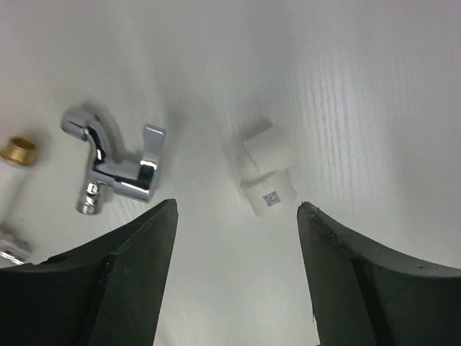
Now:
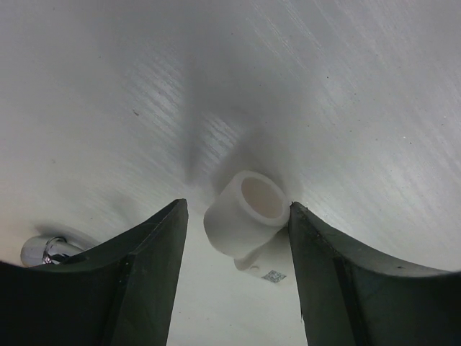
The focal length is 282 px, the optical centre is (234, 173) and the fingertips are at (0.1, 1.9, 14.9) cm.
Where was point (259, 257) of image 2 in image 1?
[272, 176]
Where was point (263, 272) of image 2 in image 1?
[268, 190]
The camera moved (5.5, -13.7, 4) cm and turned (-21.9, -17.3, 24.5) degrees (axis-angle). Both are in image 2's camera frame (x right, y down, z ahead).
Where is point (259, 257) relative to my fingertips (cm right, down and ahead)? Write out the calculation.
Match in image 1: (272, 176)
Lens distortion: small
Corrected for the turn = (272, 176) rotated by (21.9, 17.3, -24.5) degrees = (343, 20)
Disparity in y = 20 - 257 = -237 px
Pixels from centre = 20 - 173 = -153 px
Depth = (focal length × move down - pixels from centre × move ahead) / disparity = (282 × (-13.7) - (-153) × 4) / (-237) = (-3863.4 - (-612)) / (-237) = -3251.4 / (-237) = 13.7 cm
Right of the camera = (x - centre x) × depth / focal length = (259 - 234) × 13.7 / 282 = 1.2 cm
Down from the camera = (y - centre y) × depth / focal length = (257 - 173) × 13.7 / 282 = 4.1 cm
From the fingertips = (right, down, depth) - fingertips = (1.2, 4.1, 13.7) - (0.1, 1.9, 14.9) = (1.1, 2.2, -1.2) cm
Between the fingers? yes
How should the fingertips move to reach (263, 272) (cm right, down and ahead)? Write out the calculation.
Match in image 1: (268, 190)
Lens distortion: small
Corrected for the turn = (268, 190) rotated by (21.9, 17.3, -24.5) degrees = (344, 39)
Disparity in y = 39 - 272 = -233 px
Pixels from centre = 39 - 173 = -134 px
Depth = (focal length × move down - pixels from centre × move ahead) / disparity = (282 × (-13.7) - (-134) × 4) / (-233) = (-3863.4 - (-536)) / (-233) = -3327.4 / (-233) = 14.3 cm
Right of the camera = (x - centre x) × depth / focal length = (263 - 234) × 14.3 / 282 = 1.5 cm
Down from the camera = (y - centre y) × depth / focal length = (272 - 173) × 14.3 / 282 = 5.0 cm
From the fingertips = (right, down, depth) - fingertips = (1.5, 5.0, 14.3) - (0.1, 1.9, 14.9) = (1.4, 3.1, -0.6) cm
Between the fingers? maybe
